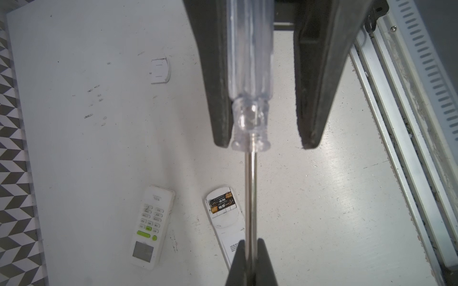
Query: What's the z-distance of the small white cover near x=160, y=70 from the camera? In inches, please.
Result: about 13 in
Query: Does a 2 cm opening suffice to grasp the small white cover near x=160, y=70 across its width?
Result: no
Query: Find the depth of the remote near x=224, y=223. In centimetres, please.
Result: about 29 cm
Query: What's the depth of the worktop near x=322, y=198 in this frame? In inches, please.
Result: about 11 in
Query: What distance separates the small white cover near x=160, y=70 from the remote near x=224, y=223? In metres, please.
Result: about 0.32 m
